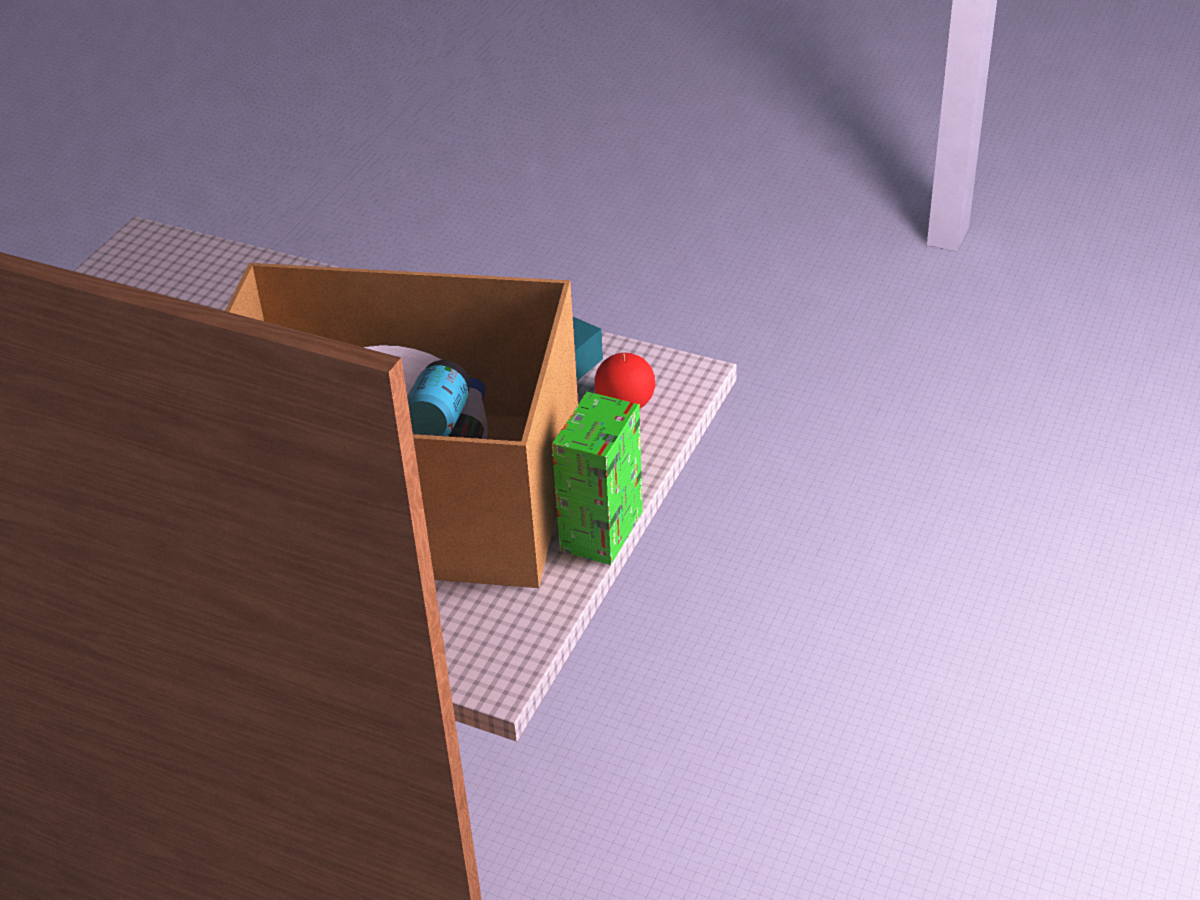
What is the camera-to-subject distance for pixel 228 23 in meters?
4.492

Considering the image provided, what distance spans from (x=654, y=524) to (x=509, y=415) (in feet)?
2.842

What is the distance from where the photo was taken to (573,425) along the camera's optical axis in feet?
6.346

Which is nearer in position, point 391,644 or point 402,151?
point 391,644

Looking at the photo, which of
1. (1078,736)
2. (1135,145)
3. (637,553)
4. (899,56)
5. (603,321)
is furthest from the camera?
(899,56)

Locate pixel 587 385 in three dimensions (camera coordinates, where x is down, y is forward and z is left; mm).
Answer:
(-85, 2254, 16)

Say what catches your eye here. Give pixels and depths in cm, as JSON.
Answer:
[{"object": "jar", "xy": [438, 398], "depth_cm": 192.5}]

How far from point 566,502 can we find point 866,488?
122.5 cm

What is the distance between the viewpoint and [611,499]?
1.947 m

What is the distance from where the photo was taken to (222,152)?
13.173 feet

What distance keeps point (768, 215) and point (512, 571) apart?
1935mm

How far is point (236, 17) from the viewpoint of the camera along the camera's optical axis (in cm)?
451.5

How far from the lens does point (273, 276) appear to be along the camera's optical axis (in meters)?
2.112

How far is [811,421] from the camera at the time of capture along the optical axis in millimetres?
3219

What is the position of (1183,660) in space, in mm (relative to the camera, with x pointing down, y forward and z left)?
(337, 2749, -934)

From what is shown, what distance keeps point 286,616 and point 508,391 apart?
2.083 feet

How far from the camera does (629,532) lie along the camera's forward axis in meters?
2.041

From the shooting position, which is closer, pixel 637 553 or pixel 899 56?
pixel 637 553
